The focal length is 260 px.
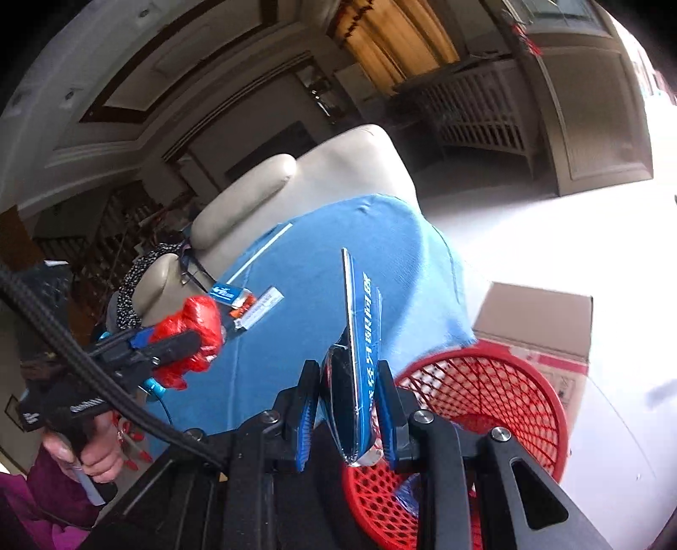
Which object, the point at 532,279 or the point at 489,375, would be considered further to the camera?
the point at 532,279

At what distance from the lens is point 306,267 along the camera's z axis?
0.556 m

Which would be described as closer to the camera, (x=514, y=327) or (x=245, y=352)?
(x=514, y=327)

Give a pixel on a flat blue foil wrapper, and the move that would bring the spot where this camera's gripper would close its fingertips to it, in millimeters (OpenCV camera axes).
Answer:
(359, 339), offset (5, -20, -26)

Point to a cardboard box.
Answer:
[541, 321]

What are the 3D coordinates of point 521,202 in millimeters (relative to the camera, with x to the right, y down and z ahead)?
(1074, -580, 1214)

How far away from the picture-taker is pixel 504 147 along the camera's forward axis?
135.4 centimetres

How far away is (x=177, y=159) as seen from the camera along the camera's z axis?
11.856ft

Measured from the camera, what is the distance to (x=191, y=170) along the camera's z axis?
3805 mm

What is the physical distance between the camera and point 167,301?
1.014 metres

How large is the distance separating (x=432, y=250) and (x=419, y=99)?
2.385 metres

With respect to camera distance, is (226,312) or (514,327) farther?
(226,312)

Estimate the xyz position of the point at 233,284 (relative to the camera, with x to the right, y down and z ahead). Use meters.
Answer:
(-0.343, -0.044, 0.768)

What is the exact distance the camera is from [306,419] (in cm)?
8.5

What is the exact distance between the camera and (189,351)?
0.521 ft

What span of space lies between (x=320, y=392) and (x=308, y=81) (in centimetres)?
515.5

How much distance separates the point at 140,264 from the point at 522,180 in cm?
232.5

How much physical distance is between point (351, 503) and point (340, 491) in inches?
2.32

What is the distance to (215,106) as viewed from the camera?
325.8cm
